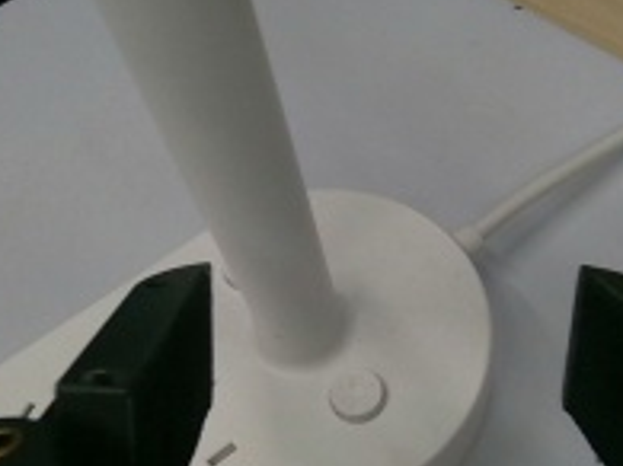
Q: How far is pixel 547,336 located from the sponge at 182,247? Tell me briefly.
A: No sponge in view, so I can't say.
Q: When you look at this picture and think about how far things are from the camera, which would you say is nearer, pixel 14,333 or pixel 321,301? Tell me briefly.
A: Pretty sure it's pixel 321,301.
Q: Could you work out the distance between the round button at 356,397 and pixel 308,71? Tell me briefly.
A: 17.0 centimeters
